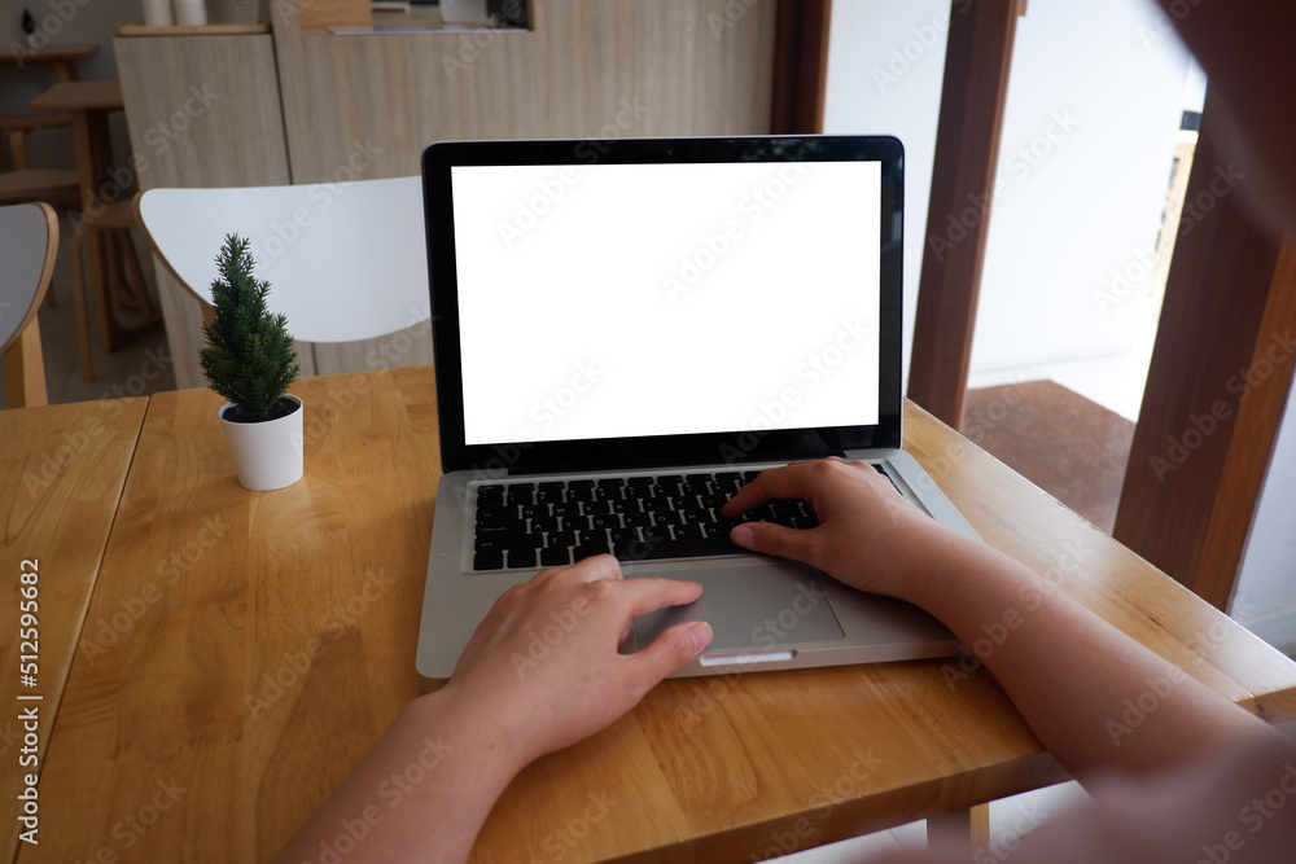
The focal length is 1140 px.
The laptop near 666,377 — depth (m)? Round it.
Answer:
0.78
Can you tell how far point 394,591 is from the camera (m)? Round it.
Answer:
0.67
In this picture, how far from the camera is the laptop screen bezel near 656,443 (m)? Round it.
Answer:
0.78
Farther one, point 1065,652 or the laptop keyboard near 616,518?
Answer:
laptop keyboard near 616,518
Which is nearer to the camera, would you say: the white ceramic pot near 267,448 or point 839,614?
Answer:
point 839,614
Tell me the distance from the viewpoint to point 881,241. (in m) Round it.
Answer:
0.77
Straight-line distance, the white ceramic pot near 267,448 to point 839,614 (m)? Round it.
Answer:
0.40
